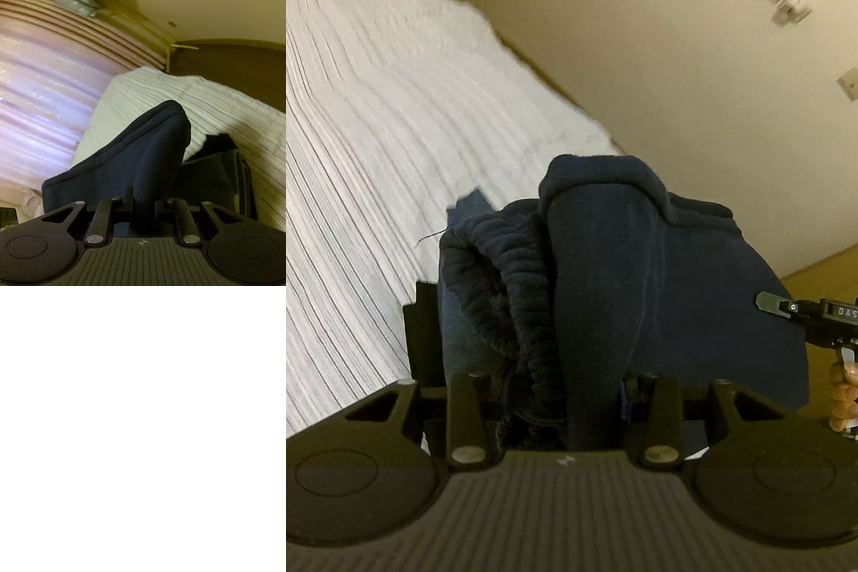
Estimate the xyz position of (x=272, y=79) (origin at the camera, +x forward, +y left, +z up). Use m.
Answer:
(0.736, -0.816, 0.422)

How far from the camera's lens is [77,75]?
56.38 inches

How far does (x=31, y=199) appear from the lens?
170.3cm

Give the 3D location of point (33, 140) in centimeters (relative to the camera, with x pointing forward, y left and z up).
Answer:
(151.6, 120.2, 4.5)

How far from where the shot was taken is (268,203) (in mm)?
179

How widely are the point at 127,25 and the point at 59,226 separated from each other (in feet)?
6.16

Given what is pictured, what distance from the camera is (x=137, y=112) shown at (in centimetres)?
58.6

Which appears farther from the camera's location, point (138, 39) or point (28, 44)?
point (138, 39)

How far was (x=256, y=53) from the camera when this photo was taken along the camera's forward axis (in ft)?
2.81

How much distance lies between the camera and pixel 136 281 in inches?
1.41

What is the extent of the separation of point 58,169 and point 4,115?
3.054ft

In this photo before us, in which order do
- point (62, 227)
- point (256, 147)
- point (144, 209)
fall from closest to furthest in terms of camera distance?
point (62, 227)
point (144, 209)
point (256, 147)

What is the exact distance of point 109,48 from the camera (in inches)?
55.87

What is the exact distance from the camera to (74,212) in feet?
0.24

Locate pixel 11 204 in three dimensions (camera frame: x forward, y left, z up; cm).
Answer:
(167.3, 192.3, -86.4)

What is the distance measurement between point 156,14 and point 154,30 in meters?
0.24

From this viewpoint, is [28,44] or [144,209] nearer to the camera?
[144,209]

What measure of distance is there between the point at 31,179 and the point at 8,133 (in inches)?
26.29

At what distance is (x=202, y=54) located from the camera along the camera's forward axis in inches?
52.84

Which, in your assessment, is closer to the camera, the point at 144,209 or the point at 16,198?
the point at 144,209

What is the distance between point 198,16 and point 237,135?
128.4 centimetres

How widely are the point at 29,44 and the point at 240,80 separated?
184.7cm

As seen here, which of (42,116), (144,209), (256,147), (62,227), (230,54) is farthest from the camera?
(42,116)
